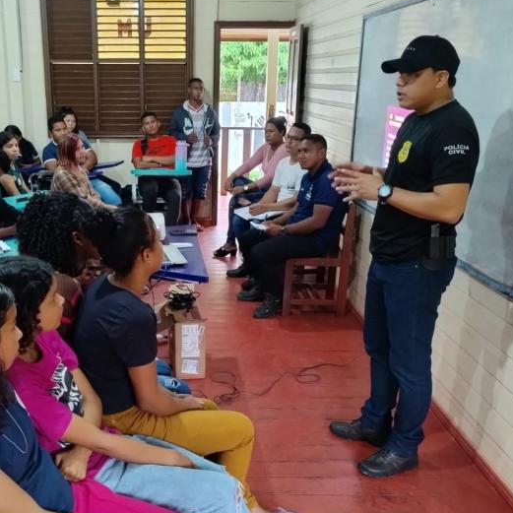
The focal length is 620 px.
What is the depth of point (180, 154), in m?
6.039
